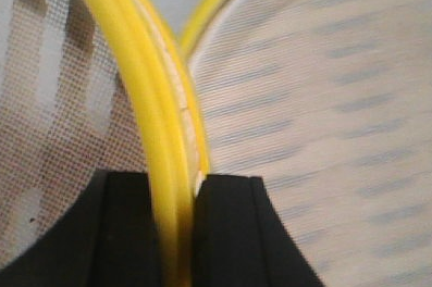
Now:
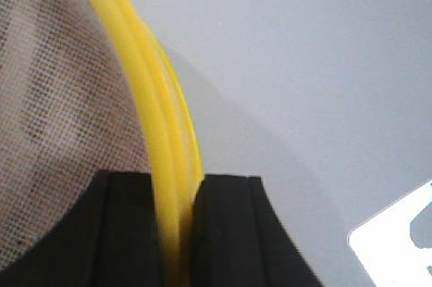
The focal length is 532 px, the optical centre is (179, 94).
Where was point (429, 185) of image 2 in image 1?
out of view
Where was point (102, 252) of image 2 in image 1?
on the gripper
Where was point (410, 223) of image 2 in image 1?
out of view
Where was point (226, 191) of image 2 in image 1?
on the gripper
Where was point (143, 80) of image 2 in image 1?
moved
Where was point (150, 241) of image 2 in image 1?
on the gripper
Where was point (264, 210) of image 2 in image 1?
on the gripper
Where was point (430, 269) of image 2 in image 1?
out of view
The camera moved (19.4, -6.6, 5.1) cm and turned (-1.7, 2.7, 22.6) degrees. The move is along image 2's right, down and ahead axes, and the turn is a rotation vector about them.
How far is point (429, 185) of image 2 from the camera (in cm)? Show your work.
In image 1: out of view, so can't triangulate
Depth ≈ 23.7 cm
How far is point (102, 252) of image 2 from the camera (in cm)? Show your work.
In image 1: it moves with the camera, so can't triangulate
Depth ≈ 8.7 cm
